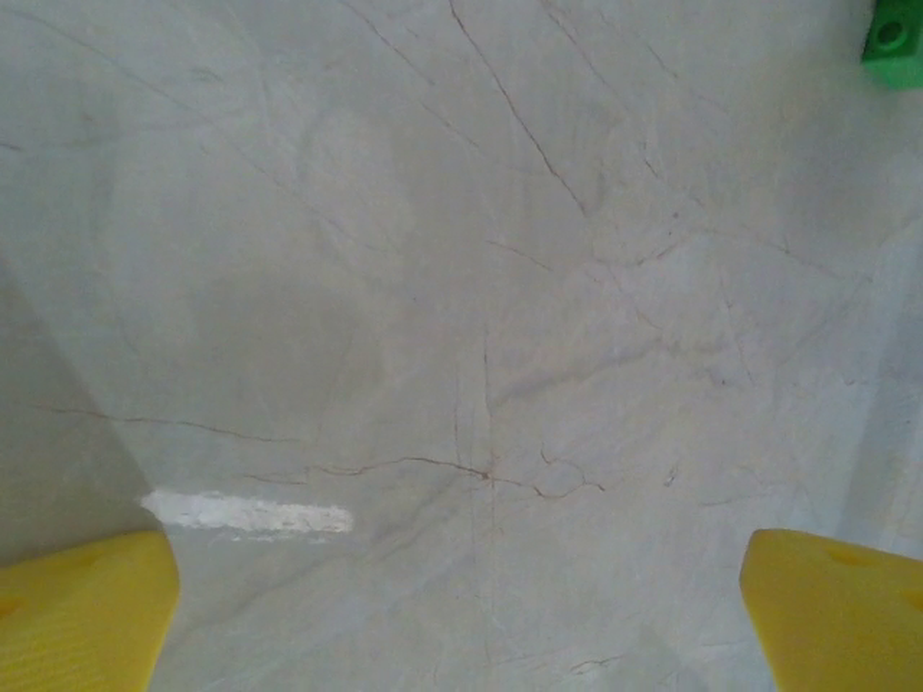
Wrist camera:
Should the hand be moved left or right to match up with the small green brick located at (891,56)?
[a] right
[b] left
[a]
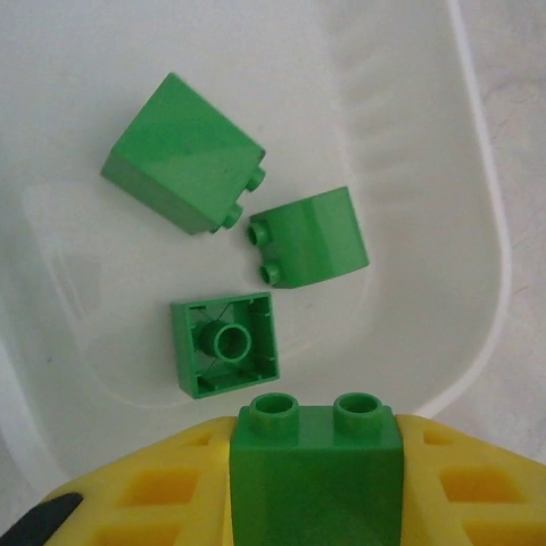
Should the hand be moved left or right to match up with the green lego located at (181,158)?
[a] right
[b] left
[b]
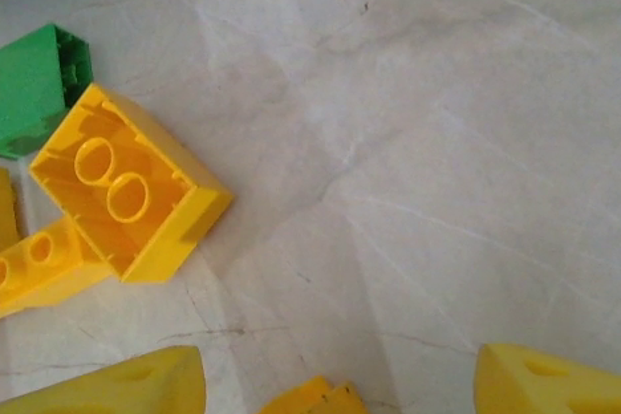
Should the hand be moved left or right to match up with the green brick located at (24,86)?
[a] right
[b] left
[b]
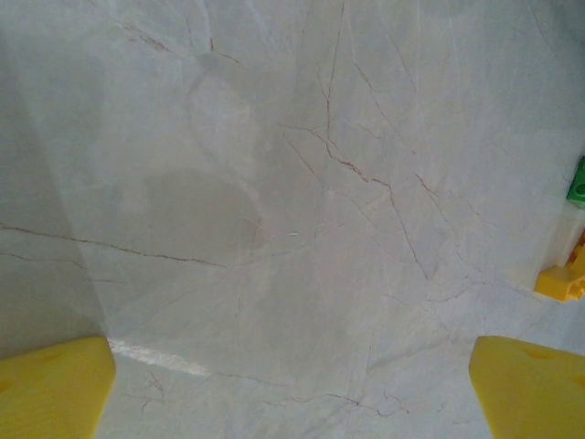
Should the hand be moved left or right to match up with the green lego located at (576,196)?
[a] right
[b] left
[a]
